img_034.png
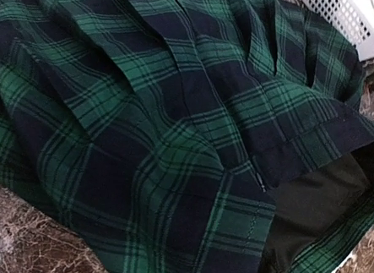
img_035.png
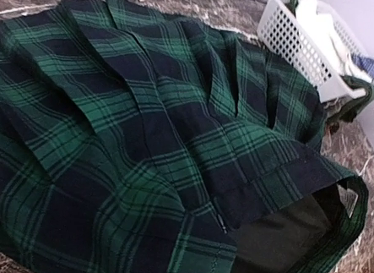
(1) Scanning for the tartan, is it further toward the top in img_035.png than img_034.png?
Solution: no
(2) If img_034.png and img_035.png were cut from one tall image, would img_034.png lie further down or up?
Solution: down
